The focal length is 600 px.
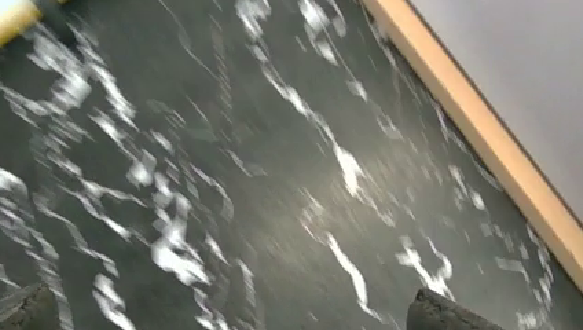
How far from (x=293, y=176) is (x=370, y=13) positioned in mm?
123

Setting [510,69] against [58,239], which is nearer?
[58,239]

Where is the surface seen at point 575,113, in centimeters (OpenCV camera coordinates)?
(18.2, -3.2, 40.3)

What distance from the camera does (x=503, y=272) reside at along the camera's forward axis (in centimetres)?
38.1

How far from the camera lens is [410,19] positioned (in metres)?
0.406

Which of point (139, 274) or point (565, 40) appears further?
point (565, 40)

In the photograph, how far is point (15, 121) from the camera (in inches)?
15.76

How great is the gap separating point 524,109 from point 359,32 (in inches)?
4.66

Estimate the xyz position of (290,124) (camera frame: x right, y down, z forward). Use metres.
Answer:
(-0.001, -0.026, 0.402)

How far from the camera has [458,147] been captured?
0.400 metres

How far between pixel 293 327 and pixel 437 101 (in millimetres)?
176

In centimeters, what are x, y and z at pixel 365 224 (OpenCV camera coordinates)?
(4.7, 3.9, 38.7)

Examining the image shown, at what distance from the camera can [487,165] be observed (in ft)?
1.305

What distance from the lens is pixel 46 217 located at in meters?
0.385

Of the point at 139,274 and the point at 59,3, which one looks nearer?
the point at 139,274

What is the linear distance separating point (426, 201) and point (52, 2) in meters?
0.275

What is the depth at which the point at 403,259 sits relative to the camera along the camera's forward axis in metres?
0.382

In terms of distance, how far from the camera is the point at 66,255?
38.0 cm

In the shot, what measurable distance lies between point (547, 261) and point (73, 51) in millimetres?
344

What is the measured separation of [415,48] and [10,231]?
0.293 metres

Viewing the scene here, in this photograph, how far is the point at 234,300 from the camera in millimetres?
374
